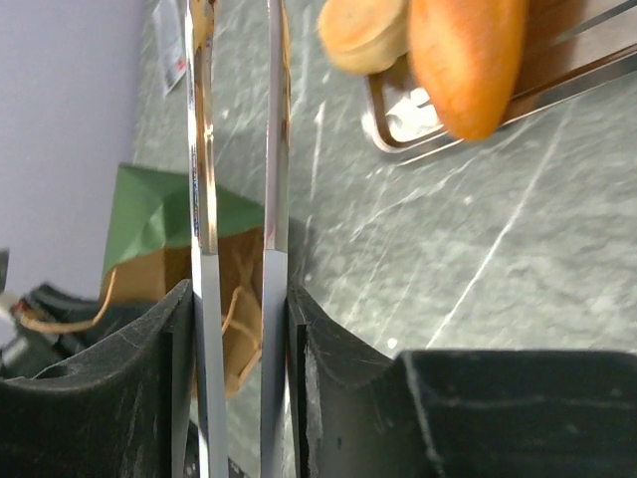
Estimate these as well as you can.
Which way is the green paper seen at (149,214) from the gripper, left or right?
Left, that's it.
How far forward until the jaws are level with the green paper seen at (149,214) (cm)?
23.3 cm forward.
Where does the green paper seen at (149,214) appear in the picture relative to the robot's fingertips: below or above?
The green paper seen at (149,214) appears above the robot's fingertips in the picture.
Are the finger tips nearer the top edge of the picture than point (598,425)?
Yes.
